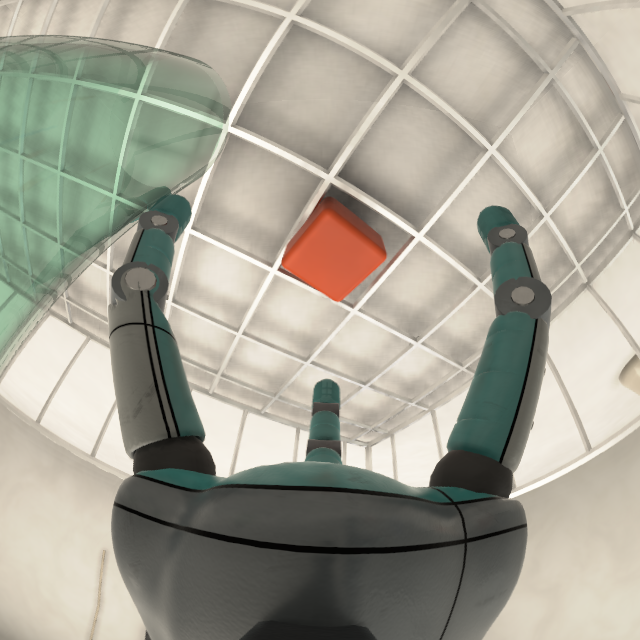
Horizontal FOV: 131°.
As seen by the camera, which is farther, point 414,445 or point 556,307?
point 414,445

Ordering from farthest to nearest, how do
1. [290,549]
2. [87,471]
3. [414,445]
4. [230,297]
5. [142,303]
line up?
[87,471]
[414,445]
[230,297]
[142,303]
[290,549]

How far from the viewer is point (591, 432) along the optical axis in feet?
1.441

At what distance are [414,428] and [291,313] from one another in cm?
25.6

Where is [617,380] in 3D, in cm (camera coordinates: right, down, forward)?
(53.1, 10.8, 28.9)

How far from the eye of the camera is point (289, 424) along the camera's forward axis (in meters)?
0.322

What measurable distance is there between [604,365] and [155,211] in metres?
0.530

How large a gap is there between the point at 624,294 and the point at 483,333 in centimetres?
20.2

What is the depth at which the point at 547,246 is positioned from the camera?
167 millimetres

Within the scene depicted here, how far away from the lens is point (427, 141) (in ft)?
0.440

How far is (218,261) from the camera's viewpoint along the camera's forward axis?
0.199 meters

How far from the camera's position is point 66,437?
0.731m

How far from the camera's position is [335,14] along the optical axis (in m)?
0.086

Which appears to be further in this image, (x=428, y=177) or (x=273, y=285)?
(x=273, y=285)

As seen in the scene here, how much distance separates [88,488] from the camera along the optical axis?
3.583 feet

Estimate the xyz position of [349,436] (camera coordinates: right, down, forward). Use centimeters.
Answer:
(4.2, 16.7, 37.9)

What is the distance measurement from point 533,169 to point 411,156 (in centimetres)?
9.0

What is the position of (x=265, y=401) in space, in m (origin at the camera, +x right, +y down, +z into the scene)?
(-0.066, 0.098, 0.325)

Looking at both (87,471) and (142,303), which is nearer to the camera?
(142,303)

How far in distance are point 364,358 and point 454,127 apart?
0.677 feet

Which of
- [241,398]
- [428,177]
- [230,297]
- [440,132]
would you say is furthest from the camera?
[241,398]

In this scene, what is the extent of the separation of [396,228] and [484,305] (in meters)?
0.108

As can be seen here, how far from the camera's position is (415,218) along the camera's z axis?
16.9 centimetres
